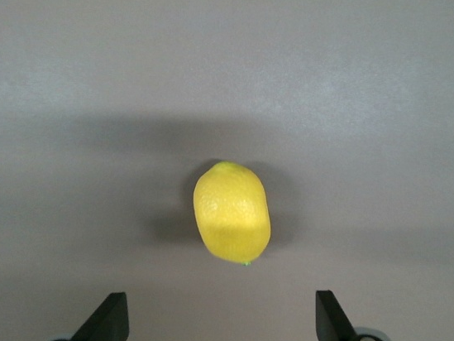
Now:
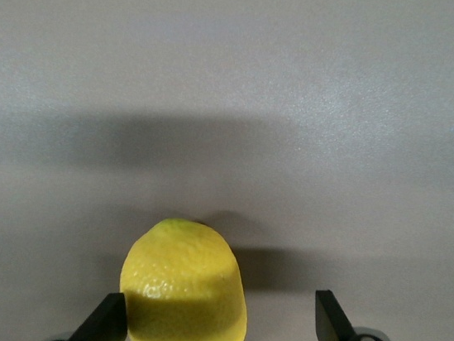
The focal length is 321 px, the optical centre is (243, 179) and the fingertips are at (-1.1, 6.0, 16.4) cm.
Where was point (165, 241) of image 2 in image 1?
[223, 173]
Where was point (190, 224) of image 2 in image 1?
[237, 165]
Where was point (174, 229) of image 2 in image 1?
[228, 167]
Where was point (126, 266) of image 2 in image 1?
[197, 188]
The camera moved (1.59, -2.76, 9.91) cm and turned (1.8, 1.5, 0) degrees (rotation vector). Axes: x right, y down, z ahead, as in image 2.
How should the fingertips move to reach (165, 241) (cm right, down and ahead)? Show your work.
Same point in image 1: (223, 173)
Lens distortion: small
Without the rotation = (223, 173) rotated by (-1.8, -1.5, 0) degrees = (215, 183)
Shift in y = 183 - 241 = -58 px
Pixels from centre = 183 - 179 = 4 px
Depth = (focal length * move down - pixels from centre * move ahead) / shift = (321 * (-2.76) - 4 * 9.91) / (-58) = (-885.96 - 39.64) / (-58) = -925.6 / (-58) = 16.0 cm
Right of the camera = (x - centre x) * depth / focal length = (165 - 243) * 16.0 / 321 = -3.9 cm
Down from the camera = (y - centre y) * depth / focal length = (241 - 179) * 16.0 / 321 = 3.1 cm
From the fingertips = (right, down, depth) - fingertips = (-3.9, 3.1, 16.0) - (-1.1, 6.0, 16.4) = (-2.8, -2.9, -0.4) cm
Is that point where the fingertips would close? no
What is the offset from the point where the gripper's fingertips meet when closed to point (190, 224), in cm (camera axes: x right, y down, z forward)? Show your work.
Same point in image 1: (237, 165)
Lens distortion: small
Without the rotation = (237, 165) rotated by (-1.8, -1.5, 0) degrees = (229, 175)
Shift in y = 175 - 224 = -49 px
Pixels from centre = 175 - 179 = -4 px
Depth = (focal length * move down - pixels from centre * move ahead) / shift = (321 * (-2.76) - (-4) * 9.91) / (-49) = (-885.96 - (-39.64)) / (-49) = -846.32 / (-49) = 17.3 cm
Right of the camera = (x - centre x) * depth / focal length = (190 - 243) * 17.3 / 321 = -2.9 cm
Down from the camera = (y - centre y) * depth / focal length = (224 - 179) * 17.3 / 321 = 2.4 cm
From the fingertips = (right, down, depth) - fingertips = (-2.9, 2.4, 17.3) - (-1.1, 6.0, 16.4) = (-1.8, -3.6, 0.9) cm
Is that point where the fingertips would close? no
